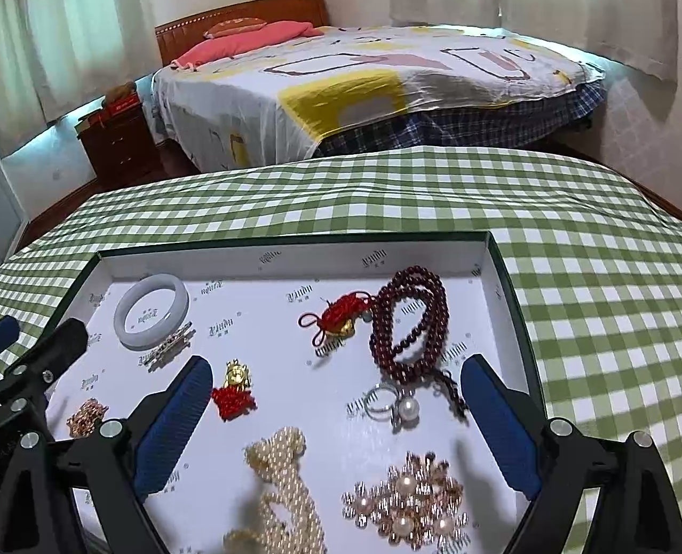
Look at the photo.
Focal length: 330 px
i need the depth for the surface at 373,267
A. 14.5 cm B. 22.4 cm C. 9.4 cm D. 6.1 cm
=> B. 22.4 cm
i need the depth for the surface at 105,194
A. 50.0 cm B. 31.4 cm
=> A. 50.0 cm
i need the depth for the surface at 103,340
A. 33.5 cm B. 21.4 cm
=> B. 21.4 cm
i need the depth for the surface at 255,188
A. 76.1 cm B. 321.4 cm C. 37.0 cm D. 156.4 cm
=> C. 37.0 cm
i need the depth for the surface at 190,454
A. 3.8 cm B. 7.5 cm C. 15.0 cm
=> C. 15.0 cm
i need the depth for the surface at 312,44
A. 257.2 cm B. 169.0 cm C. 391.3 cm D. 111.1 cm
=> D. 111.1 cm
